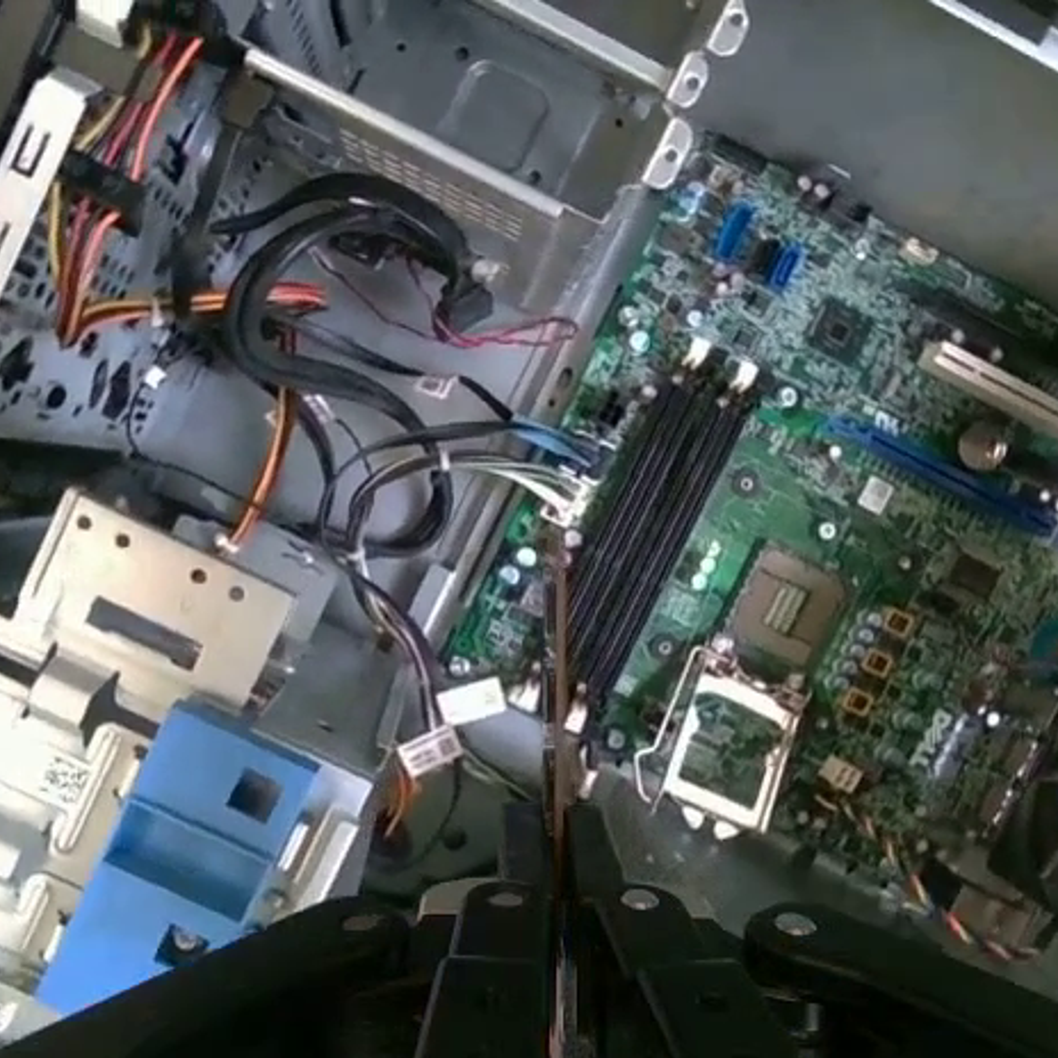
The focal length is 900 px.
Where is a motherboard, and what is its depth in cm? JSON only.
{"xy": [879, 468], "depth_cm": 36.9}
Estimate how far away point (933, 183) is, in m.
0.323
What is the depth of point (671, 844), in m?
0.324
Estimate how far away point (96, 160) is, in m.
0.211
